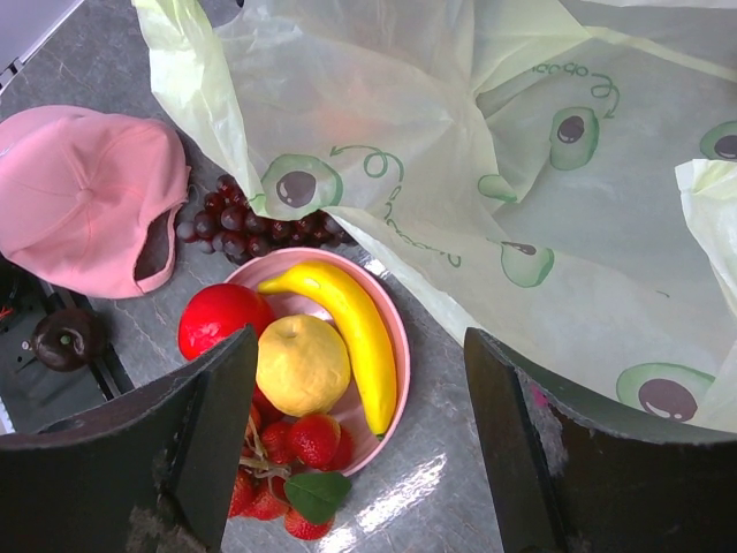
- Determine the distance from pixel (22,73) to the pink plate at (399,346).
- 0.580 meters
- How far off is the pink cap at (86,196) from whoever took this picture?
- 0.420 meters
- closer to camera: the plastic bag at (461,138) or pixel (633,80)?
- the plastic bag at (461,138)
